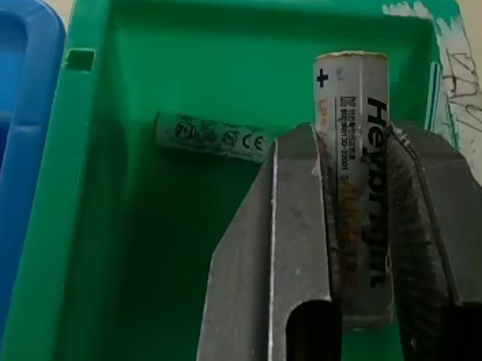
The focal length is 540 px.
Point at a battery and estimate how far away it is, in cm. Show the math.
Position in the image: (351, 79)
Opposite edges: (350, 52), (358, 327)
Size in the image = sqrt((358 - 350)**2 + (327 - 52)**2) = 275 px
Actual size ~ 4.7 cm
Depth = focal length * actual size / size in the image = 540 * 4.7 / 275 = 9.2 cm
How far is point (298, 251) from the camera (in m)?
0.063
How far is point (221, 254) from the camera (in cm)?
6.6
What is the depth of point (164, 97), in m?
0.202
